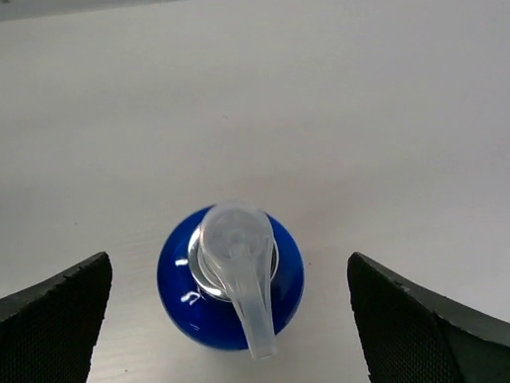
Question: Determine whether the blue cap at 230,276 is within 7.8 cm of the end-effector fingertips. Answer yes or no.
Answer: Yes.

